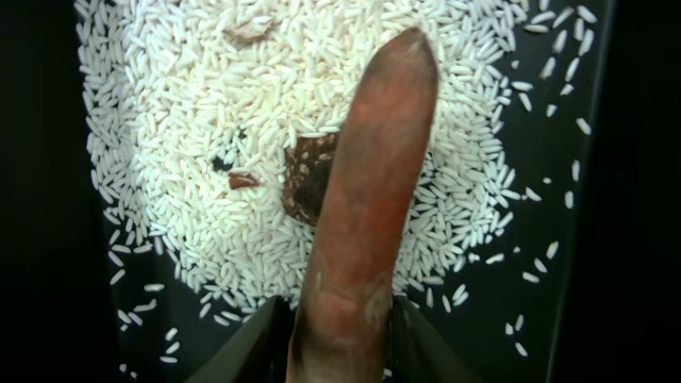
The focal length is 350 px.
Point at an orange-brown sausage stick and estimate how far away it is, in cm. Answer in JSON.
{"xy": [366, 182], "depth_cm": 7.8}
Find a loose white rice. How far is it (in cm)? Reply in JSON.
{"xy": [182, 127], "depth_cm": 11.2}
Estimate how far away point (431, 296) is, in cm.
12.3
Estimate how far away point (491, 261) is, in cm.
12.0
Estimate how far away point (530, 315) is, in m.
0.124
